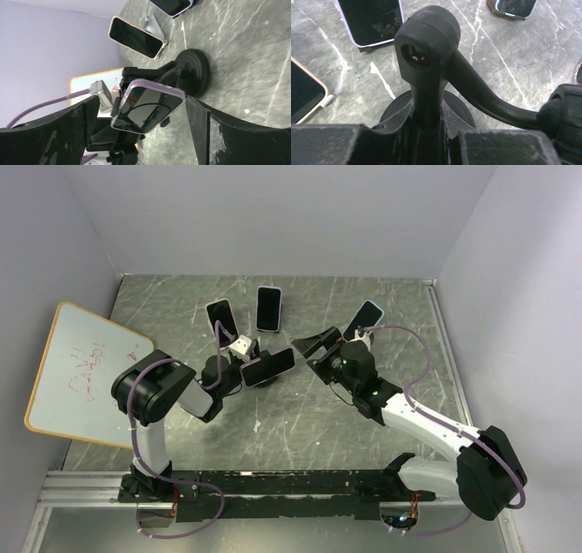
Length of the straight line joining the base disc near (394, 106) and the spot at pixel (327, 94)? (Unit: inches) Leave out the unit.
3.0
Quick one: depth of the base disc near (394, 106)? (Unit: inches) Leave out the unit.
7.1
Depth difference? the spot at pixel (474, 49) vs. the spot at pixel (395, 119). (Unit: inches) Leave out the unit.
6.8
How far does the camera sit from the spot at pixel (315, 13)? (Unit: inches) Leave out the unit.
9.9
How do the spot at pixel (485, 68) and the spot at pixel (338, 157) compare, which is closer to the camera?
spot at pixel (338, 157)
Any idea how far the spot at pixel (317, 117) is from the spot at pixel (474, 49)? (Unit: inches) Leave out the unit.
9.7
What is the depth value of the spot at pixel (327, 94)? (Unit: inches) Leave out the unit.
6.6
